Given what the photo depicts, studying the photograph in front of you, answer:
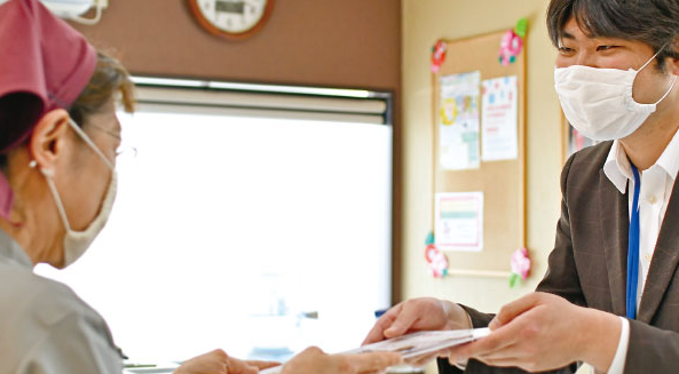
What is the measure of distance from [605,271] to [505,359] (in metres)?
0.39

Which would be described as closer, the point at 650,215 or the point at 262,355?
the point at 650,215

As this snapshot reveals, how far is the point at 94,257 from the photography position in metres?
4.23

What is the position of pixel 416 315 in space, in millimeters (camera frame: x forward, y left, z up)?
(1717, -139, -232)

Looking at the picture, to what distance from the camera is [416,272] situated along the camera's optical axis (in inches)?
185

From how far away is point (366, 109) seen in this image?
4784 mm

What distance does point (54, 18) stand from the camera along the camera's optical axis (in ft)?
3.92

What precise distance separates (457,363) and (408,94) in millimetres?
3227

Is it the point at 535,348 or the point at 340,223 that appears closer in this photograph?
the point at 535,348

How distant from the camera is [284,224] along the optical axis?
4.65m

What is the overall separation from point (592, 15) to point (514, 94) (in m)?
2.49

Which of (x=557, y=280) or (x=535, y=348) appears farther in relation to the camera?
(x=557, y=280)

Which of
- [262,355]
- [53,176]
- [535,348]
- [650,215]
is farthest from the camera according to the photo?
[262,355]

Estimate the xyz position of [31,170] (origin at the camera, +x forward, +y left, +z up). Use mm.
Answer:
(1176, 376, 20)

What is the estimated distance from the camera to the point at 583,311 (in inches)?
56.6

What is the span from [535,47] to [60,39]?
3123 mm

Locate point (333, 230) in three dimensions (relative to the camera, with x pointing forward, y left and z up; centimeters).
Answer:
(474, 3, -22)

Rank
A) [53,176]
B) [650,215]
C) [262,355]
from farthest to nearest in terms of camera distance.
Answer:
[262,355], [650,215], [53,176]

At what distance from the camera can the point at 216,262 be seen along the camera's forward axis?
4.50 metres

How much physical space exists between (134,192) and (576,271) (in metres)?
2.82

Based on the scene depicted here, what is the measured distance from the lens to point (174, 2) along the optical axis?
4384mm

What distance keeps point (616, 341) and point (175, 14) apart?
132 inches

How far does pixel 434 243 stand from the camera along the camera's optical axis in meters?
4.59
